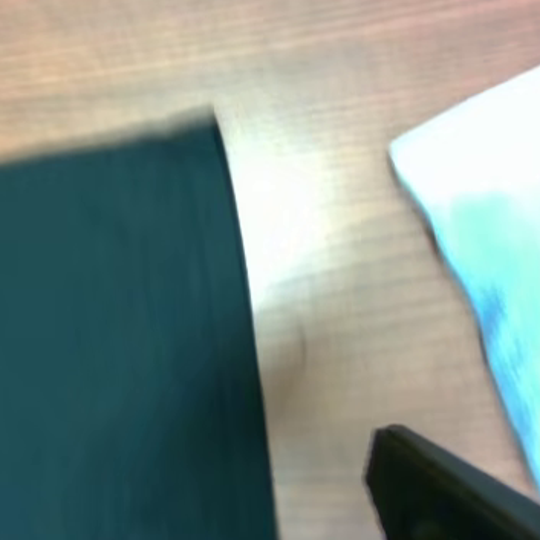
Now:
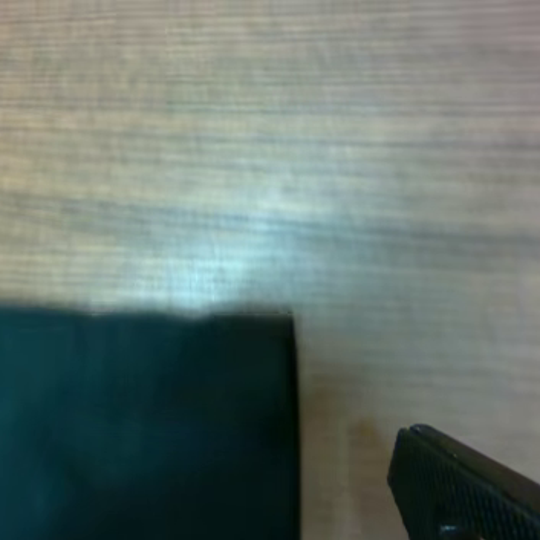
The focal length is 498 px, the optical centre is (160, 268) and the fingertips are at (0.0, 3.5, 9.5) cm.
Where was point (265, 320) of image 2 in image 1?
[196, 111]
